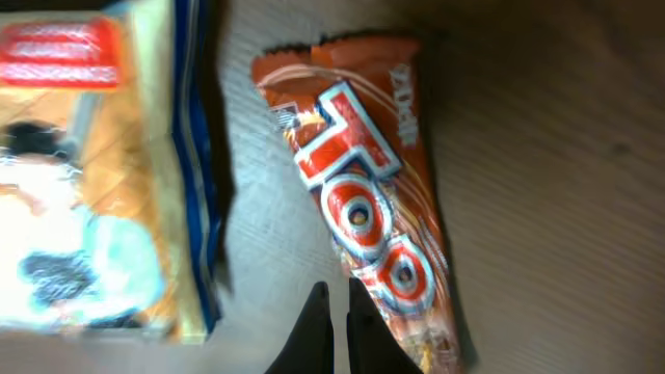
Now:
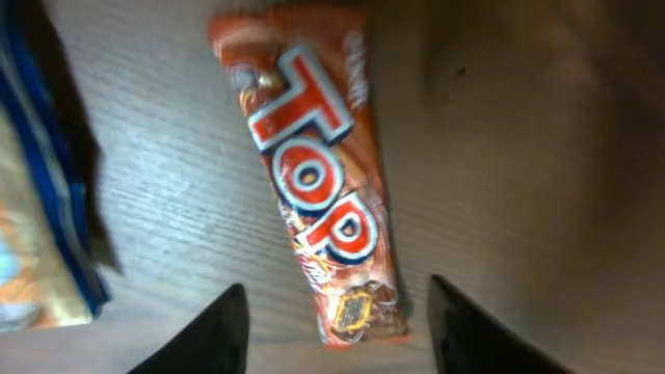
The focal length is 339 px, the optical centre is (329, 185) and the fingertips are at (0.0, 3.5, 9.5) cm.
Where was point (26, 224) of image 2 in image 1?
[177, 254]
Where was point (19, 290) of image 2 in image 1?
[162, 308]
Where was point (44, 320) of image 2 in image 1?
[174, 334]
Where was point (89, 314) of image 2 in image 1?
[206, 333]
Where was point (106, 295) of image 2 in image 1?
[220, 315]
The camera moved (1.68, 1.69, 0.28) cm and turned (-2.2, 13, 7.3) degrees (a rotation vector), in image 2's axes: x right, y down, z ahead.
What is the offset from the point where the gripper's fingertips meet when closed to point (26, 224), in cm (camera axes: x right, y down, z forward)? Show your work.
Match in image 1: (177, 254)
Lens distortion: small
Corrected for the turn = (177, 254) rotated by (2.2, -13, -7.3) degrees = (86, 276)
Parallax in x = 86 - 26 = 60 px
Pixels from centre = 86 - 329 = -243 px
Depth = (focal length * move right - pixels from centre * move ahead) / parallax = (339 * 1.68 - (-243) * 0.28) / 60 = (569.52 - (-68.04)) / 60 = 637.56 / 60 = 10.6 cm
Right of the camera = (x - centre x) * depth / focal length = (26 - 329) * 10.6 / 339 = -9.5 cm
Down from the camera = (y - centre y) * depth / focal length = (224 - 185) * 10.6 / 339 = 1.2 cm
Offset = (right, down, depth) - fingertips = (-9.5, 1.2, 10.6) - (0.0, 3.5, 9.5) = (-9.5, -2.3, 1.1) cm
Between the fingers? no
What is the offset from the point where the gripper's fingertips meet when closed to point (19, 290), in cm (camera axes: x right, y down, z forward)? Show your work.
Match in image 1: (162, 308)
Lens distortion: small
Corrected for the turn = (162, 308) rotated by (2.2, -13, -7.3) degrees = (76, 339)
Parallax in x = 76 - 19 = 57 px
Pixels from centre = 76 - 329 = -253 px
Depth = (focal length * move right - pixels from centre * move ahead) / parallax = (339 * 1.68 - (-253) * 0.28) / 57 = (569.52 - (-70.84)) / 57 = 640.36 / 57 = 11.2 cm
Right of the camera ~ -10.4 cm
Down from the camera ~ 3.5 cm
Offset = (right, down, depth) - fingertips = (-10.4, 3.5, 11.2) - (0.0, 3.5, 9.5) = (-10.4, 0.0, 1.7) cm
Between the fingers? no
